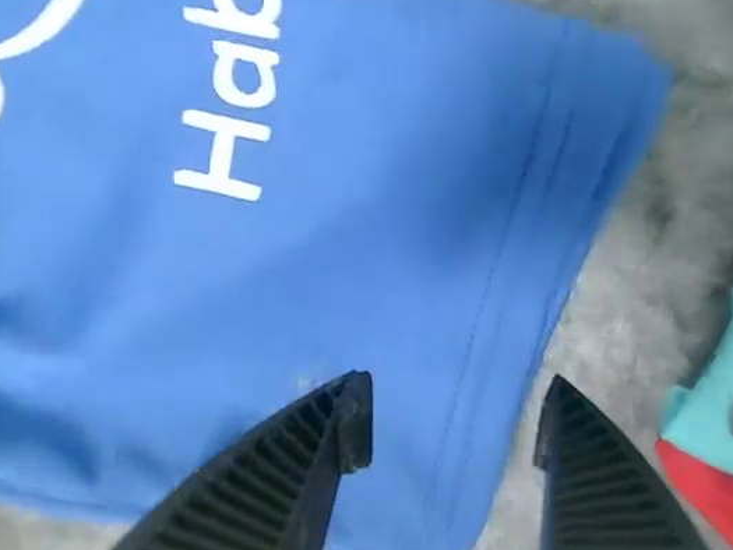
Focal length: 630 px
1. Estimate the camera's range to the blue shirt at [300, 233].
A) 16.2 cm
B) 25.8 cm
A
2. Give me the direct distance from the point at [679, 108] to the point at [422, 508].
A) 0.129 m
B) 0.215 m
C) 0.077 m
A
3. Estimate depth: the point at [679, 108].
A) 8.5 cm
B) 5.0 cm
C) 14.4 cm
C
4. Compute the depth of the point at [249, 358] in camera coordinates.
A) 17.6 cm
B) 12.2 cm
A
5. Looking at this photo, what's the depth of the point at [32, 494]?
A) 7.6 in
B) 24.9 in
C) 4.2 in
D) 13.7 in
A
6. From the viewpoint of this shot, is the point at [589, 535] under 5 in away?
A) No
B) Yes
B
